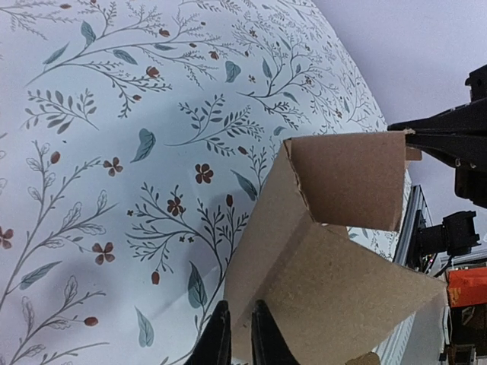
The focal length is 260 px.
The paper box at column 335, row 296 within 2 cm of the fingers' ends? nope
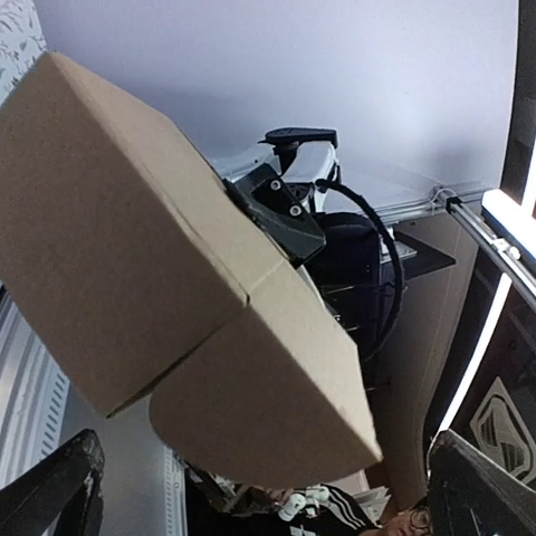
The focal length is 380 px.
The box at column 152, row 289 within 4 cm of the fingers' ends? nope
